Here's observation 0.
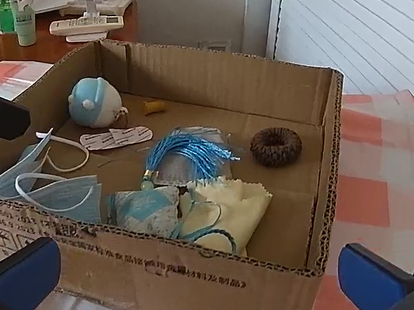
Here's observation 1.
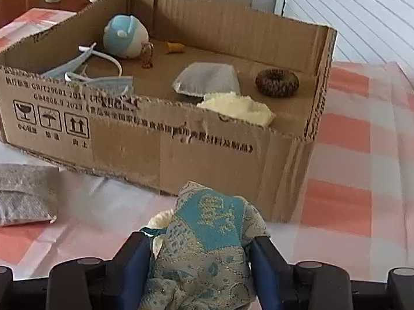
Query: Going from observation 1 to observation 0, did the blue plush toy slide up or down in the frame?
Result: Down.
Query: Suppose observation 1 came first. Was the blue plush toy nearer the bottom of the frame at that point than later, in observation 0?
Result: No.
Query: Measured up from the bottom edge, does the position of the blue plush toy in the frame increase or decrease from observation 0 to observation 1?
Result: Increase.
